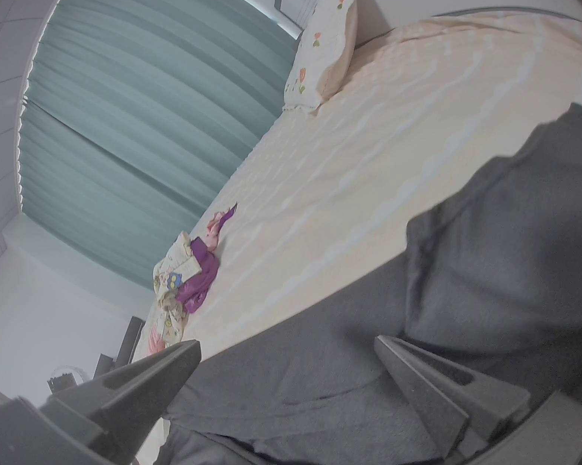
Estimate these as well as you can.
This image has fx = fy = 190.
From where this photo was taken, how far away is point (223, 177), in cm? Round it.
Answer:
approx. 156 cm
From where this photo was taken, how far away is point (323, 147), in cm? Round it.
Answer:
approx. 31 cm
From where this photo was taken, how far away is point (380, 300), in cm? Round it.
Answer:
approx. 11 cm
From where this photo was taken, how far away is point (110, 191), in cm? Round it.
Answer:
approx. 139 cm
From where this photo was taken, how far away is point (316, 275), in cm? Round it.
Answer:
approx. 18 cm
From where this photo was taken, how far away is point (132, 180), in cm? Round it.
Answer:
approx. 138 cm
